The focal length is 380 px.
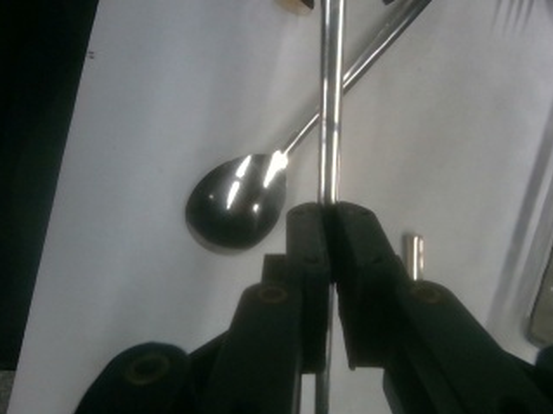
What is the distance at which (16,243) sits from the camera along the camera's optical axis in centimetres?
22.4

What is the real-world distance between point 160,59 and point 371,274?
5.36 inches

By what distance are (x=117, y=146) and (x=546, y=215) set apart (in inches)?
8.63

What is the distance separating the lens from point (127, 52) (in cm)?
16.0

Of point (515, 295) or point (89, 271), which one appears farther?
point (515, 295)

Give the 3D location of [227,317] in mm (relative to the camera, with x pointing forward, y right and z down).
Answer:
(179, -23, 52)

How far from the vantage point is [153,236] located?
0.17 m

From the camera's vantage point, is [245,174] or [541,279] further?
[541,279]

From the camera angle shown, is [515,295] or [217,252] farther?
[515,295]

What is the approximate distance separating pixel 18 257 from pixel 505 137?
281 mm

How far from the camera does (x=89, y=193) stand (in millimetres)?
164

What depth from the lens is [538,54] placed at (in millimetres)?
186

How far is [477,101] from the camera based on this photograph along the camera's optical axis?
184mm

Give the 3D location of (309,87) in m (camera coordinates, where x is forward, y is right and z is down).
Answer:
(0.172, 0.015, -0.055)

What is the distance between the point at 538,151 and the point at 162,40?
0.635 ft

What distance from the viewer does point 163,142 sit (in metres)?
0.17

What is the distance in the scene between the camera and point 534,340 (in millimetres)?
197

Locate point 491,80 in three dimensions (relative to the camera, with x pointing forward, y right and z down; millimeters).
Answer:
(184, 108, -64)

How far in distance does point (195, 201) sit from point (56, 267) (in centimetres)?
6.6

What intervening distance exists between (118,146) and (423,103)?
142 millimetres

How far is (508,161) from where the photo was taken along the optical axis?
0.623 ft
